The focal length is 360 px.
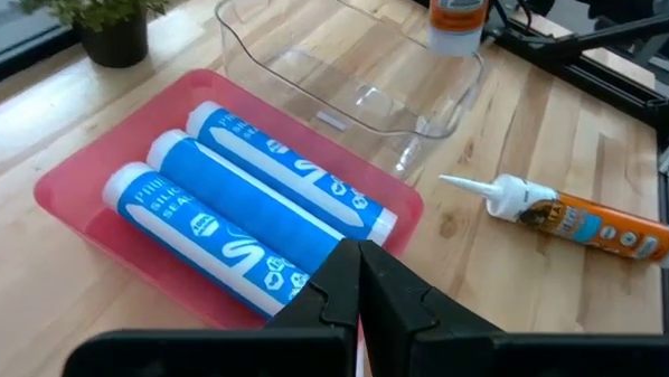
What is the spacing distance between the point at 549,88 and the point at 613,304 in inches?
14.38

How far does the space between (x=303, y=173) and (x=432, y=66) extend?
1.118 ft

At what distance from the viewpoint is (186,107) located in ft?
1.171

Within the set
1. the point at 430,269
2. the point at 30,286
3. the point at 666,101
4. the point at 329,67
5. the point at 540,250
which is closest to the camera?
the point at 30,286

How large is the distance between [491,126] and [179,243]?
43.5 centimetres

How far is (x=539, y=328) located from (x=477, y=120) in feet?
0.935

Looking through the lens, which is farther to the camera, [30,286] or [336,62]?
[336,62]

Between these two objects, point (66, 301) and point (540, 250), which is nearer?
point (66, 301)

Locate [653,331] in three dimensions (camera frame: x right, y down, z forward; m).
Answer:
(0.342, 0.154, 0.386)

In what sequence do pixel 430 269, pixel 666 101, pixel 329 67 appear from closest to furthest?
pixel 430 269 < pixel 329 67 < pixel 666 101

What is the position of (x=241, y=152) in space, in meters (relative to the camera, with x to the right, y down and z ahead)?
(-0.087, -0.033, 0.337)

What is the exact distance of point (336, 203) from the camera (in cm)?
32.5

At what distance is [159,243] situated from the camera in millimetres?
289

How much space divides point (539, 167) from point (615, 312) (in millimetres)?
194

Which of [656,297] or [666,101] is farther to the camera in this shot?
[666,101]

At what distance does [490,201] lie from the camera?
1.380 feet

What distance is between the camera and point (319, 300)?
0.068 meters

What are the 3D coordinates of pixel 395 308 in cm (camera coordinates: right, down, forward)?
(1.1, 2.2, 6.7)

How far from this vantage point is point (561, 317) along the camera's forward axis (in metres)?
0.370

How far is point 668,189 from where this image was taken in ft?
1.729

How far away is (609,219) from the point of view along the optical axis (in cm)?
39.9

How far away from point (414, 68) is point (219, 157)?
0.349 metres

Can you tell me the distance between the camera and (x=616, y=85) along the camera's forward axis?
63.3 cm
